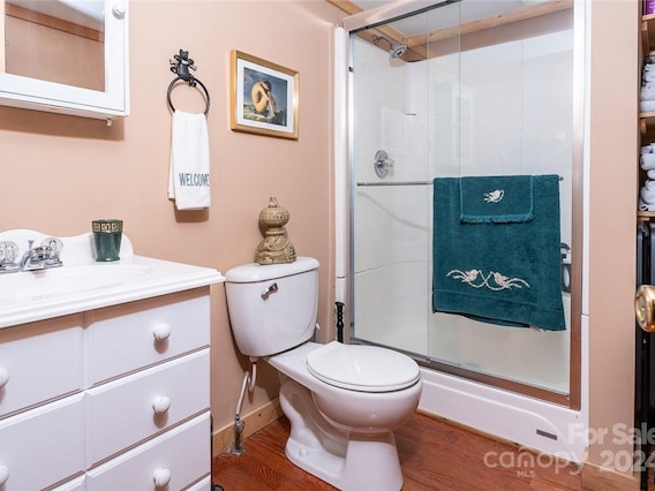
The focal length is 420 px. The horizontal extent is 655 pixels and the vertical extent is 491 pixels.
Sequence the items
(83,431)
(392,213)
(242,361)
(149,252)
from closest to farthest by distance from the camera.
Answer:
(83,431)
(149,252)
(242,361)
(392,213)

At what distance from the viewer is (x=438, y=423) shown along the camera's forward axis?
1989 millimetres

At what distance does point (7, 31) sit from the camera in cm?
107

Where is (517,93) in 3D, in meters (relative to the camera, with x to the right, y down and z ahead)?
(0.95, -0.76, 2.12)

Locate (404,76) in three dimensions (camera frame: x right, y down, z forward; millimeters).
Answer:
(430, -950, 2370)

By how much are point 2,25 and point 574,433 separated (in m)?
2.31

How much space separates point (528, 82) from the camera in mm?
2101

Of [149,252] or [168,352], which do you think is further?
[149,252]

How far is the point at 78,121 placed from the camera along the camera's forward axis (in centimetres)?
125

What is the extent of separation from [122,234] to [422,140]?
158cm

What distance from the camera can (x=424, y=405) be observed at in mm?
2070

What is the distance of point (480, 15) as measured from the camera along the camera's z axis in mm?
2141

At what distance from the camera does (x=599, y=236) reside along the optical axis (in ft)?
5.01

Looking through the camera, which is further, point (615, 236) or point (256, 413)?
point (256, 413)

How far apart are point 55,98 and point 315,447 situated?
150cm

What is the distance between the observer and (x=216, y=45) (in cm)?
163

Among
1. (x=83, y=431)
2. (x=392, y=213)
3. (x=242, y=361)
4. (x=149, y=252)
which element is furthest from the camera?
(x=392, y=213)

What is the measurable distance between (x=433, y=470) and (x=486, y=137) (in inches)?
60.0

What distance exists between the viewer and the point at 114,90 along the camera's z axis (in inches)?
48.7

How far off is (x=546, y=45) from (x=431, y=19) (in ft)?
1.84

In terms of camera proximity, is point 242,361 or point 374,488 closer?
point 374,488

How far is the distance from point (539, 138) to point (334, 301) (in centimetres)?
130

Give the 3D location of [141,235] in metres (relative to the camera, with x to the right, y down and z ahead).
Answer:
(-0.64, -0.03, 1.42)
